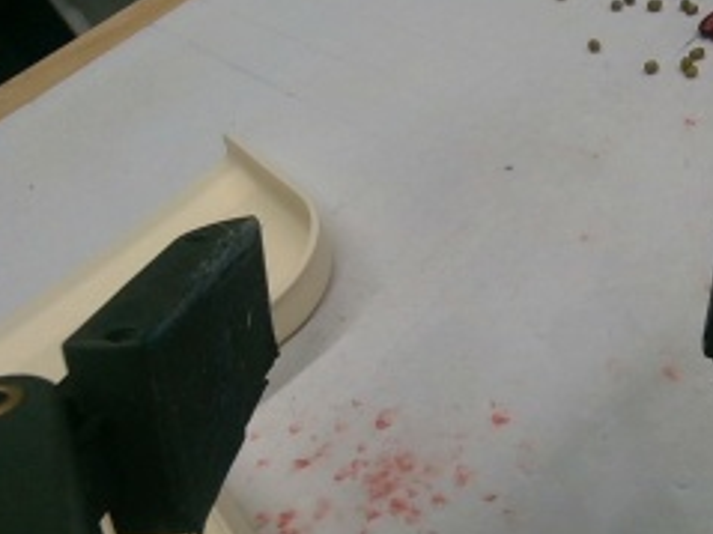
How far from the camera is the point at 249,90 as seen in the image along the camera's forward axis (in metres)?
0.32

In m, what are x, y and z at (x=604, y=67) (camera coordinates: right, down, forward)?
(0.096, -0.078, 0.243)

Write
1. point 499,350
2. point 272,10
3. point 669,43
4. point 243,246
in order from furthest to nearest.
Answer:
point 272,10 > point 669,43 > point 499,350 > point 243,246

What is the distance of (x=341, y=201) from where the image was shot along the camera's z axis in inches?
9.66

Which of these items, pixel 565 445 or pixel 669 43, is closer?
pixel 565 445

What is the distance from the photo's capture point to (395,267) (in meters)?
0.21

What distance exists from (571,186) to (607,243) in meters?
0.03

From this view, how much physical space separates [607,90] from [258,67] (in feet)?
0.57

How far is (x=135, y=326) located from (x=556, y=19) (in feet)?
0.82

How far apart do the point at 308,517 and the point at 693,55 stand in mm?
208

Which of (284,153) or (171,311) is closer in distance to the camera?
(171,311)

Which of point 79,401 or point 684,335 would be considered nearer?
point 79,401

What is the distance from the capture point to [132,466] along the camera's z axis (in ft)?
0.26

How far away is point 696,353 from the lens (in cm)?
15.6

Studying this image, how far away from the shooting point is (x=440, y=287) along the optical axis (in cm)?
20.2

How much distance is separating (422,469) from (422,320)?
4.8 centimetres

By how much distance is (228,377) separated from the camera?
9.4 centimetres

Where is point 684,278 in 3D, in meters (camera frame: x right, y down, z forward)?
(0.093, 0.003, 0.172)

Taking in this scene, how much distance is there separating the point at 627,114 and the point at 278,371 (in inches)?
5.86

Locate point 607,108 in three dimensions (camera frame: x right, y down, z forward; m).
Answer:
(0.091, -0.058, 0.227)

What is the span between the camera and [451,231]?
0.22 metres

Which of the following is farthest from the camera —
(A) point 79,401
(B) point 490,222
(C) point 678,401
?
(B) point 490,222

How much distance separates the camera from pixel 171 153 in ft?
1.01
